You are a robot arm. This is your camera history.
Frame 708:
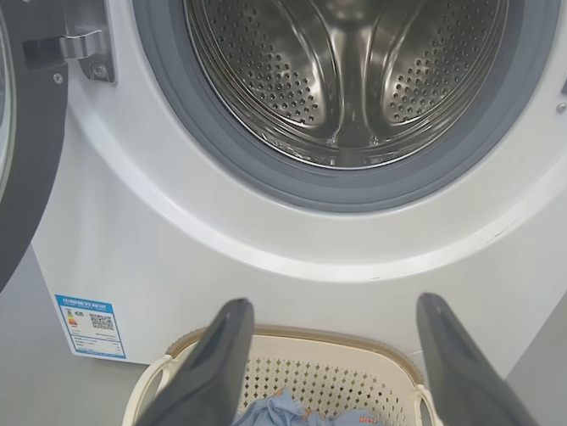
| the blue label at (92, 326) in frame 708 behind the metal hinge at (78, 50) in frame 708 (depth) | 0.195 m |
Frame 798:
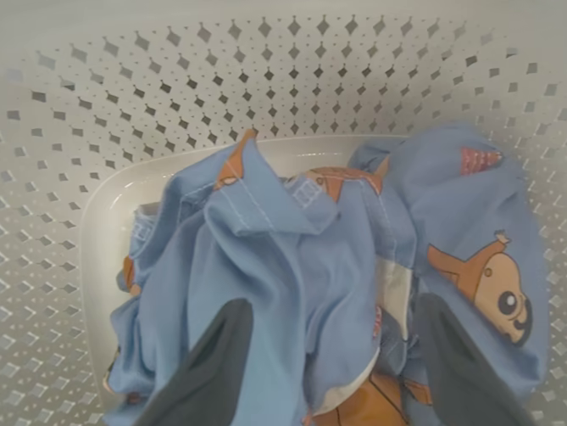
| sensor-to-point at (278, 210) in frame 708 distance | 0.424 m |
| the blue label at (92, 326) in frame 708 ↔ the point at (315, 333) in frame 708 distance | 0.267 m |
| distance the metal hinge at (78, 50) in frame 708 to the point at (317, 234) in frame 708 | 0.253 m |
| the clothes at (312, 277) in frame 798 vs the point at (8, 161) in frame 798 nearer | The clothes at (312, 277) in frame 798 |
